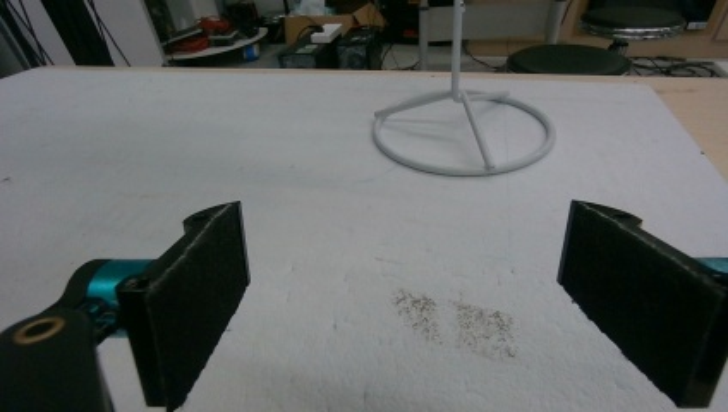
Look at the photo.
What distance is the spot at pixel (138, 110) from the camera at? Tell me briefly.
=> The spot at pixel (138, 110) has a depth from the camera of 38.4 cm.
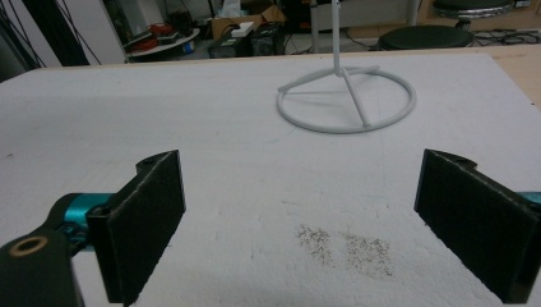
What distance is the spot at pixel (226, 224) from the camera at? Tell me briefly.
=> The spot at pixel (226, 224) has a depth from the camera of 17.9 cm.
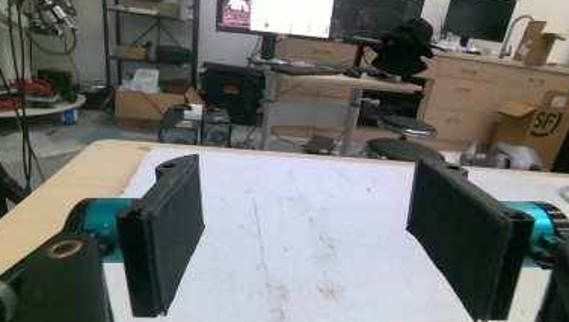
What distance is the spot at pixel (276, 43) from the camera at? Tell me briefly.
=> The spot at pixel (276, 43) has a depth from the camera of 184.3 cm.
